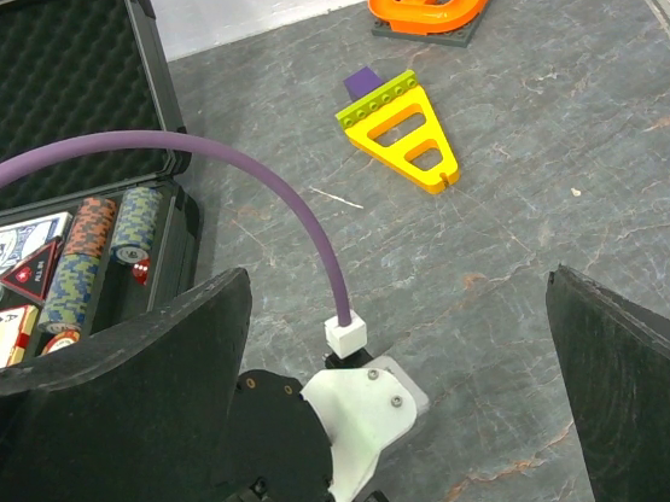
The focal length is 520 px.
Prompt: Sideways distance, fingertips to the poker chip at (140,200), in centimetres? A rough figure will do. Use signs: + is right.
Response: -25

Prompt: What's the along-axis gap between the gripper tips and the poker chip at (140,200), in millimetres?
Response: 247

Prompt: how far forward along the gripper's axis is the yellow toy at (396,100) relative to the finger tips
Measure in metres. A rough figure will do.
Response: 0.37

